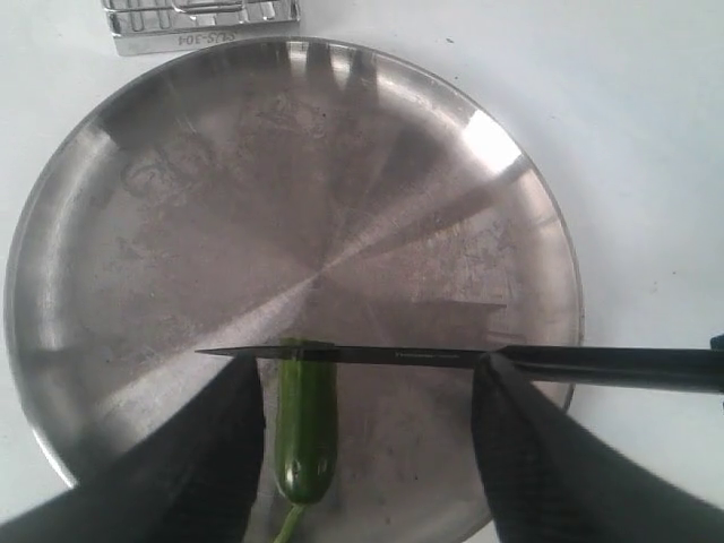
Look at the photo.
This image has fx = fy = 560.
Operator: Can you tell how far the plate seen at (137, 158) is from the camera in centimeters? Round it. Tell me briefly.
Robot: About 28 centimeters from the camera.
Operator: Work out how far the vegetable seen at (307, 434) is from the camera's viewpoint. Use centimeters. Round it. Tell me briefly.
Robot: Close to 22 centimeters.
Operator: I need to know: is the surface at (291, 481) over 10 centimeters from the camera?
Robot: yes
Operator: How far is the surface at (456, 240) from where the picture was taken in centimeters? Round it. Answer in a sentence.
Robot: It's 30 centimeters away.
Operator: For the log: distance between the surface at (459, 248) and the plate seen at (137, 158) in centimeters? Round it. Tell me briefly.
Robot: Around 17 centimeters, point to point.
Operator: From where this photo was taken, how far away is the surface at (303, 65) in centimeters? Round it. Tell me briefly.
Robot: About 32 centimeters from the camera.
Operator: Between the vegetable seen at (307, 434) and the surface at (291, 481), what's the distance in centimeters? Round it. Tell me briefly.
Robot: About 2 centimeters, straight-line.
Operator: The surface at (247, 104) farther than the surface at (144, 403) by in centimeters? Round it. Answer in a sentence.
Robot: It's 7 centimeters deeper.
